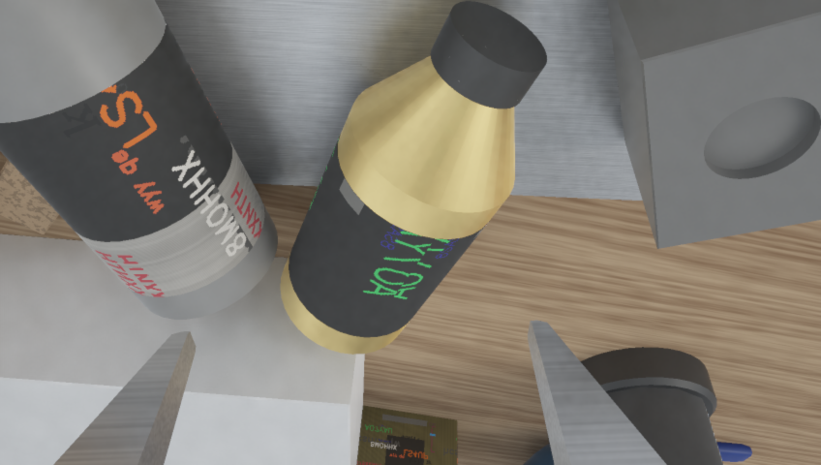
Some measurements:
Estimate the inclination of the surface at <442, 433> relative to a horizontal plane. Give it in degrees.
about 90 deg
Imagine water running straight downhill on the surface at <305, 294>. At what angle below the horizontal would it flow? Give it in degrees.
about 45 deg
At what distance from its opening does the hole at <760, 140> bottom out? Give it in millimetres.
about 4 mm
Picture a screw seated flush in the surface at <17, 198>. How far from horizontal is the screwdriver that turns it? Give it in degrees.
about 90 deg
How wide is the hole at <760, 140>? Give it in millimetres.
about 27 mm
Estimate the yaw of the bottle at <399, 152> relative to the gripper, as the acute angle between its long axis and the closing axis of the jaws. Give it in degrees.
about 67 deg
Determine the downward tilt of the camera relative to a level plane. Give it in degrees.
about 41 deg
